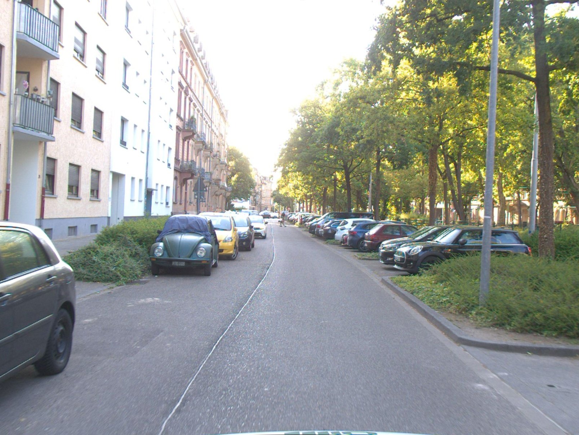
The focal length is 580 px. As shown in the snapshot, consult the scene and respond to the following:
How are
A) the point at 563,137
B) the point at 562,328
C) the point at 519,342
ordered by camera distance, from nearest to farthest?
1. the point at 519,342
2. the point at 562,328
3. the point at 563,137

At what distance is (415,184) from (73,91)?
4317cm

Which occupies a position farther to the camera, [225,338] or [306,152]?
[306,152]

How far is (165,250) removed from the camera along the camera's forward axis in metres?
14.6

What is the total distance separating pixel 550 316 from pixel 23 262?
6.43 m

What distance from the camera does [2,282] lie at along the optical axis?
4.59 m

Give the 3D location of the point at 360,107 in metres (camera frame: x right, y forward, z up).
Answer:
(2.82, 23.18, 4.15)

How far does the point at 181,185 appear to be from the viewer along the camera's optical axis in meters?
55.2

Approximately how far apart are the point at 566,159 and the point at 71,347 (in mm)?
32018

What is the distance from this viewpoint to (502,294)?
9109 millimetres

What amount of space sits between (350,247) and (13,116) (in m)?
19.5

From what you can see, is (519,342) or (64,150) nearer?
(519,342)

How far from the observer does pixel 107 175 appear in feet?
97.2

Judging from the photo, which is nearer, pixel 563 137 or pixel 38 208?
pixel 38 208

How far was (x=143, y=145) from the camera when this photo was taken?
3750cm

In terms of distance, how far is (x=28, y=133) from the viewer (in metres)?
18.5

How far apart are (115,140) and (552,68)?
22.7 meters

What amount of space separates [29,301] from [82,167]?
71.3ft

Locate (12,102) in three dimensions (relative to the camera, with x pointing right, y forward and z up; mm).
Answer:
(-8323, 17713, 3284)

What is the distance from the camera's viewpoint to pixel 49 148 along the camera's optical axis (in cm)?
2113

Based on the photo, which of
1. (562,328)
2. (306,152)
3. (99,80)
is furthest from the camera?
(306,152)

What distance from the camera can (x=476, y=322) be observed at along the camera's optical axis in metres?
8.57

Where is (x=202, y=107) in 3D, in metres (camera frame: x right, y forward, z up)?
(-9.99, 67.06, 11.97)
